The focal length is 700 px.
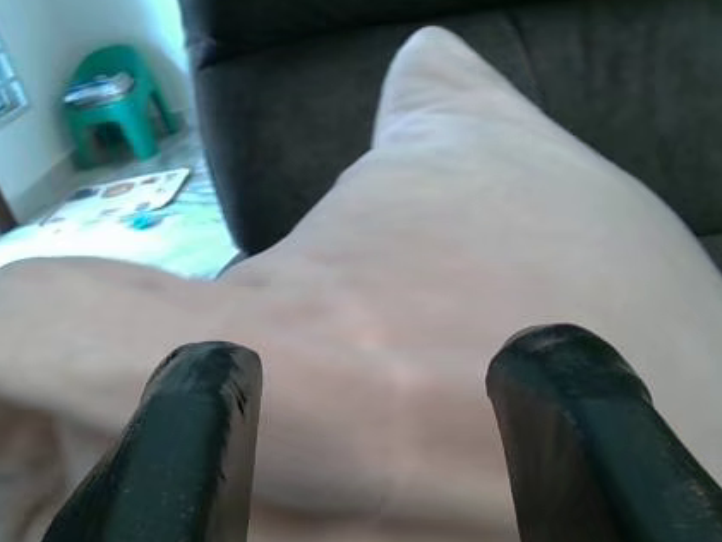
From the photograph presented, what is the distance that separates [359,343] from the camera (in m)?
0.163

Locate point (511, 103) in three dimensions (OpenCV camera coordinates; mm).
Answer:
(80, -89, 383)

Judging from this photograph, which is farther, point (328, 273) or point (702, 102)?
point (702, 102)

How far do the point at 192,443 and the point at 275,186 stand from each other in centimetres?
51.4

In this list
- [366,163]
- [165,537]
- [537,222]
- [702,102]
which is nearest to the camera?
[165,537]

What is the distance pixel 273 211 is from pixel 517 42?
0.230m

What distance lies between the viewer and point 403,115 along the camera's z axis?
0.373 m

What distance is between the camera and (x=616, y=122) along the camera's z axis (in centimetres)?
53.5

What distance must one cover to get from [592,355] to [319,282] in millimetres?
114

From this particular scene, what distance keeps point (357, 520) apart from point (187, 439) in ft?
0.278

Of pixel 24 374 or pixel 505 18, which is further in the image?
pixel 505 18

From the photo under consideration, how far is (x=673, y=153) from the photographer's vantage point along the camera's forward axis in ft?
1.753

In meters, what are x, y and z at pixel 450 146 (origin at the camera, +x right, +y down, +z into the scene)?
(0.038, -0.054, 0.309)

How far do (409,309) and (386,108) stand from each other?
0.758 ft

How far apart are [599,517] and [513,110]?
33.5 cm

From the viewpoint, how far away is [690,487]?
6.4 centimetres

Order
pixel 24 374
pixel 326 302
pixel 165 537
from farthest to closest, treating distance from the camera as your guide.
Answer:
pixel 326 302, pixel 24 374, pixel 165 537

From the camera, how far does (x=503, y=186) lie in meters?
0.269

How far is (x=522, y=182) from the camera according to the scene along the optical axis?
278mm

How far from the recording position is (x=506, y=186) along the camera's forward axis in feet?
0.884

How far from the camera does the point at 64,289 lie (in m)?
0.156

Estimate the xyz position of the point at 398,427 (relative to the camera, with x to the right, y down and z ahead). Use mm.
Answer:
(8, 34, 149)

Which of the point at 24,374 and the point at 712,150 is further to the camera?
the point at 712,150
